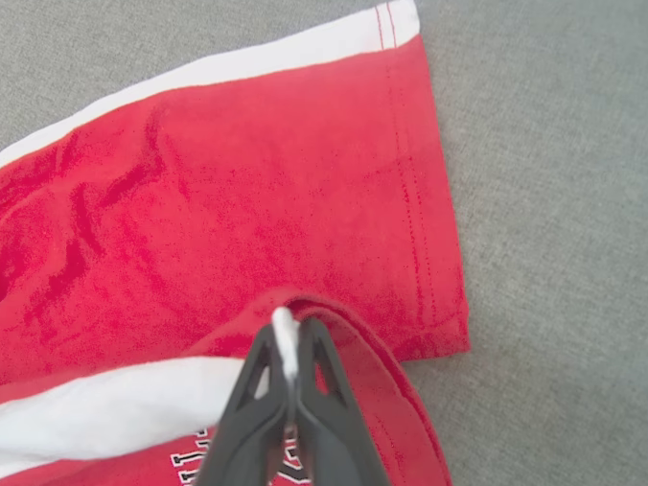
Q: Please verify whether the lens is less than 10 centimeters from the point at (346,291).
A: nope
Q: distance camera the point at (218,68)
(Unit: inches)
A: 9.8 inches
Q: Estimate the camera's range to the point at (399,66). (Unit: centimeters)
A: 22.4 centimeters
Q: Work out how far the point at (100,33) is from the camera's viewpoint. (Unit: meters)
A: 0.303 meters
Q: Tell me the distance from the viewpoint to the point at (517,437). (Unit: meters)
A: 0.172 meters
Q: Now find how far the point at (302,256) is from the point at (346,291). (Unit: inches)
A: 1.0 inches
